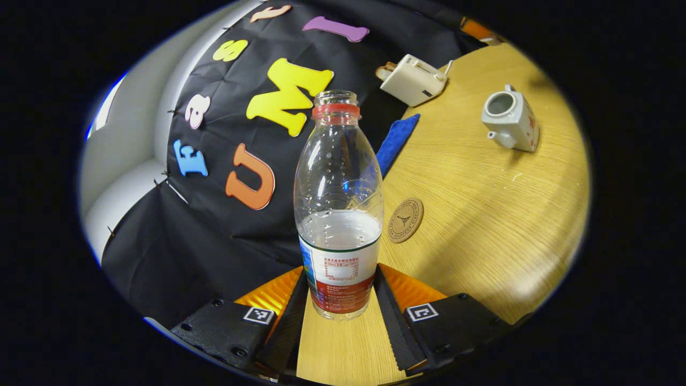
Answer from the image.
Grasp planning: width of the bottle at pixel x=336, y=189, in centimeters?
5.7 cm

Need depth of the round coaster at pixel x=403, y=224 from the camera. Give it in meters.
0.282 m

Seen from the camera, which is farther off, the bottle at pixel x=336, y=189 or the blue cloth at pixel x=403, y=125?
The blue cloth

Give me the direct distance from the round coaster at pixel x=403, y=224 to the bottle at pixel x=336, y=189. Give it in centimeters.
22.4 cm

